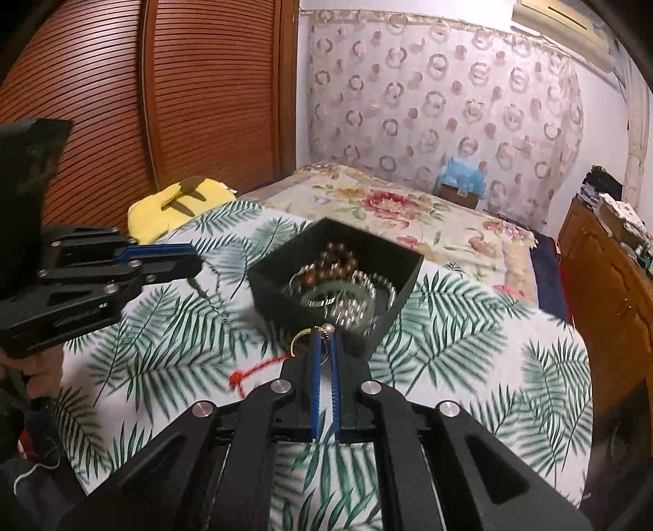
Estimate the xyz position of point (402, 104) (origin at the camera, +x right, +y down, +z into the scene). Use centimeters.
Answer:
(59.9, -132.4, 155.1)

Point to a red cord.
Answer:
(255,370)

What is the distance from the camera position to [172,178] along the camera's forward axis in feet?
2.52

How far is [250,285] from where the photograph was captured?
0.23 meters

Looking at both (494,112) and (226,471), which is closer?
(226,471)

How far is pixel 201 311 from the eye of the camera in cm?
25.6

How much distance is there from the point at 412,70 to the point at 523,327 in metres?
1.99

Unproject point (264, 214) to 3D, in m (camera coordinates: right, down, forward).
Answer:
(-0.105, -0.107, 0.420)

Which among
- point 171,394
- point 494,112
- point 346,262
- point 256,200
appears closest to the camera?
point 171,394

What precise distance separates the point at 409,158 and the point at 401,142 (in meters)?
0.15

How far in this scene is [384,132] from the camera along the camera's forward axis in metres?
1.76

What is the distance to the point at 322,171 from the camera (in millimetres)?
1315

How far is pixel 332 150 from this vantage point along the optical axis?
207.1 cm

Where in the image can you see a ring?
[304,341]

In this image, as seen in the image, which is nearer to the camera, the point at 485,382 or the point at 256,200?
the point at 485,382

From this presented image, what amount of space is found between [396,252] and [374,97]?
196.5 centimetres

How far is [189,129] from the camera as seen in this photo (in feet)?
2.42

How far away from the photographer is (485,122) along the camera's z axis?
131.7 cm

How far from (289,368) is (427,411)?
5.5cm
